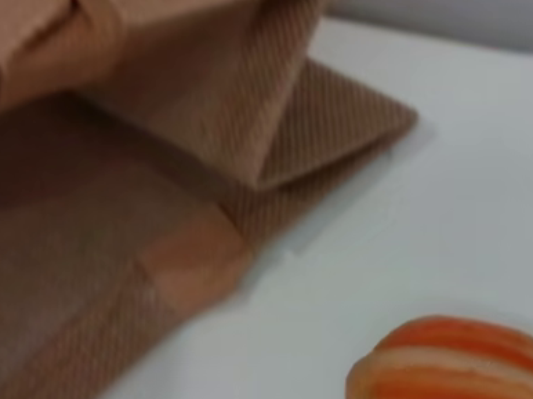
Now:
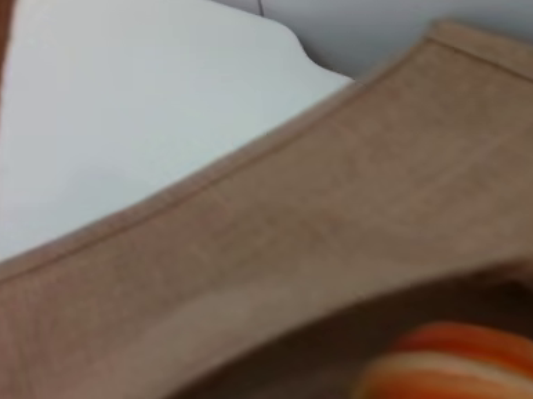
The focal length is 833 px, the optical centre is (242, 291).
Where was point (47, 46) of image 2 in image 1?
out of view
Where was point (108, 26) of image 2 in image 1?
out of view
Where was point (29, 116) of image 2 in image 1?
out of view
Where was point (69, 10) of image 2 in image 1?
out of view
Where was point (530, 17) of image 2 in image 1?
out of view
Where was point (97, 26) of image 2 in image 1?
out of view
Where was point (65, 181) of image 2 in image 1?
out of view
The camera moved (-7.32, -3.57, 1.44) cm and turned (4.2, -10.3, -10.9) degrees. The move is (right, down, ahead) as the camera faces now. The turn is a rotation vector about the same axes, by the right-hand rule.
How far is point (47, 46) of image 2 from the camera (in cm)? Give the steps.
Same point in image 1: out of view, so can't triangulate
Depth by eye ~ 57.4 cm
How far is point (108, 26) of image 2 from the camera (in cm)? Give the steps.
Same point in image 1: out of view, so can't triangulate
Depth by eye ~ 57.2 cm
